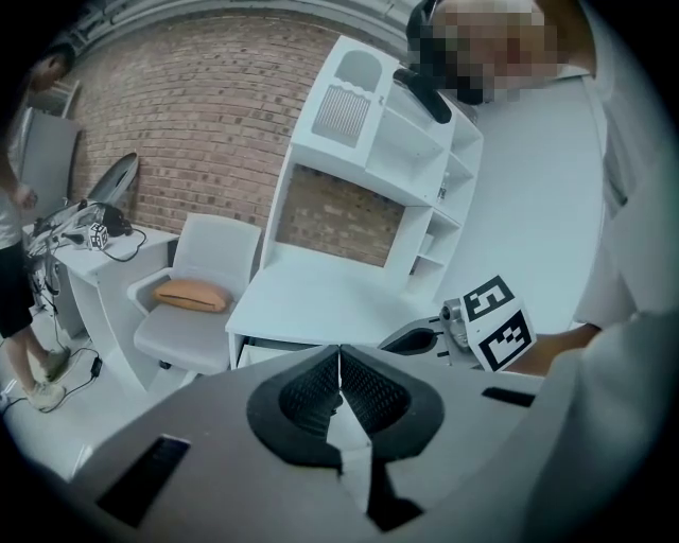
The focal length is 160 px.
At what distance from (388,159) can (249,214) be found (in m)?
0.840

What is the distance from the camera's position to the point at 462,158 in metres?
0.773

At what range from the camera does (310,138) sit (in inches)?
18.76

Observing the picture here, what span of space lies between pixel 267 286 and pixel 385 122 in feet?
2.918

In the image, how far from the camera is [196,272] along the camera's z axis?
697 mm

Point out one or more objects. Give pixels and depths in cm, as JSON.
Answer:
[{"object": "orange cushion", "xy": [191, 295], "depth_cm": 59.0}, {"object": "white desk", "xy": [318, 297], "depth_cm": 55.4}]

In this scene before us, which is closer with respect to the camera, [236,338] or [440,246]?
[236,338]

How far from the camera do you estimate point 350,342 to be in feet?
1.277

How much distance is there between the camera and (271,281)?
555 millimetres

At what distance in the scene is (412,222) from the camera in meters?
0.837

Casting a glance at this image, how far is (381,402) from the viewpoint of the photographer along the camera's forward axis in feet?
0.207

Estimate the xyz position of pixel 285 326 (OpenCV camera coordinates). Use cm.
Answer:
(-13.0, 14.2, 37.1)

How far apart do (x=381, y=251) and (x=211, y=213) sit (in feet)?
3.508

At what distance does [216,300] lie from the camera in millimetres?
634

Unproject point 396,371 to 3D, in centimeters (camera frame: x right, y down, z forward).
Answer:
(2.7, 4.8, 6.5)

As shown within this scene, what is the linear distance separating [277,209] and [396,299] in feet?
2.257

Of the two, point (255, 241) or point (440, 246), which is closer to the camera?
point (255, 241)

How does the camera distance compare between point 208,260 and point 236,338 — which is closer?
point 236,338
